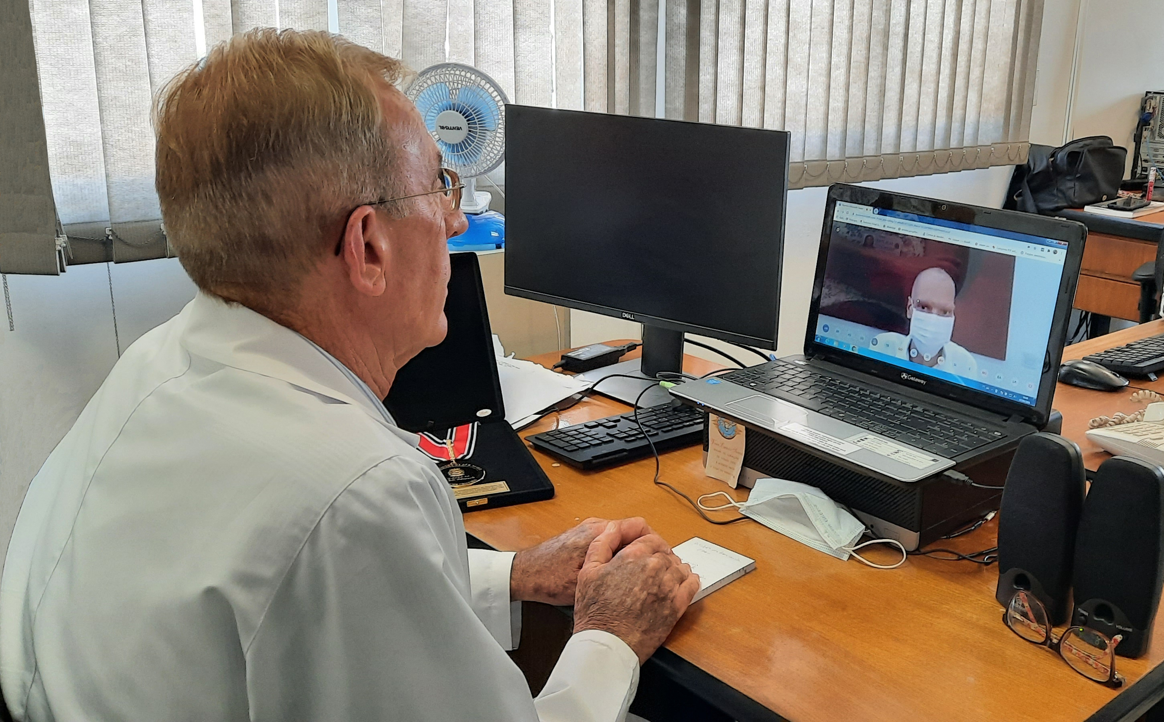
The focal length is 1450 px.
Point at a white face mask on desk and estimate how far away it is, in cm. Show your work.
Location: (806, 518)
Edges: (703, 495), (903, 556)
Apparent size = √((903 − 703)² + (556 − 495)²) = 209 px
Real size ≈ 23.1 cm
Depth = focal length × real size ÷ apparent size = 1450 × 23.1 ÷ 209 = 160.3 cm
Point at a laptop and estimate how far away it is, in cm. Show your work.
Location: (915, 338)
Edges: (754, 425), (1086, 233)
Apparent size = √((1086 − 754)² + (425 − 233)²) = 384 px
Real size ≈ 44.2 cm
Depth = focal length × real size ÷ apparent size = 1450 × 44.2 ÷ 384 = 166.9 cm
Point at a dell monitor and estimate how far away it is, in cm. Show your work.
Location: (647, 226)
Edges: (505, 170), (777, 280)
Apparent size = √((777 − 505)² + (280 − 170)²) = 293 px
Real size ≈ 38.8 cm
Depth = focal length × real size ÷ apparent size = 1450 × 38.8 ÷ 293 = 192.0 cm
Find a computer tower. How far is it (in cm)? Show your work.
Location: (881, 495)
Edges: (703, 450), (996, 506)
Apparent size = √((996 − 703)² + (506 − 450)²) = 298 px
Real size ≈ 32.6 cm
Depth = focal length × real size ÷ apparent size = 1450 × 32.6 ÷ 298 = 158.6 cm
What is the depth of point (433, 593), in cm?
116.5
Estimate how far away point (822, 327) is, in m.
1.83
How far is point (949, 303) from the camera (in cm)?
167.5
